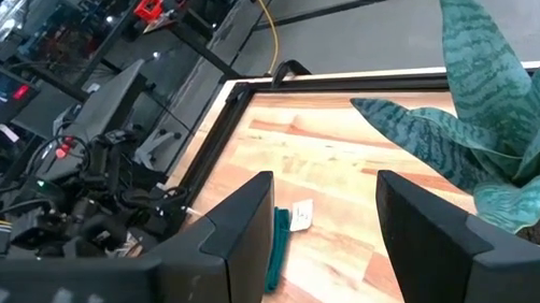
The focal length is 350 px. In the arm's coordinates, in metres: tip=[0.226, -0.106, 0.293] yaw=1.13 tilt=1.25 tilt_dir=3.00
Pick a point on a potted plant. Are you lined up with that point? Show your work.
Potted plant: at (523, 152)
Where the gripper would land if it went straight down: below the picture
Gap right in the picture ~ 0.049 m
Gap up in the picture ~ 0.087 m
Picture right, in the arm's axes = (cos(yaw), sin(yaw)) = (cos(1.13), sin(1.13)) = (0.427, 0.904)
Picture up, in the arm's axes = (-sin(yaw), cos(yaw)) = (-0.904, 0.427)
Move = gap right * picture right + gap up * picture up = 0.049 * (0.427, 0.904) + 0.087 * (-0.904, 0.427) = (-0.058, 0.081) m
Goal = tip + move = (0.226, -0.106) + (-0.058, 0.081) = (0.168, -0.025) m
Distance to move = sqrt((-0.058)**2 + 0.081**2) = 0.100 m
Lined up (within 0.02 m)? 0.100 >= 0.02, so no
